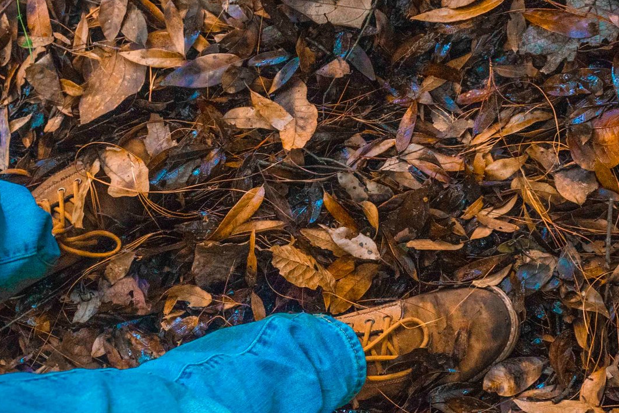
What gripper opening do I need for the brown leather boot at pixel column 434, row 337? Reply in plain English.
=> About 10.5 centimeters.
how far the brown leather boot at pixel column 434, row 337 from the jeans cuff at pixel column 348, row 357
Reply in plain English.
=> My estimate is 10.9 centimeters.
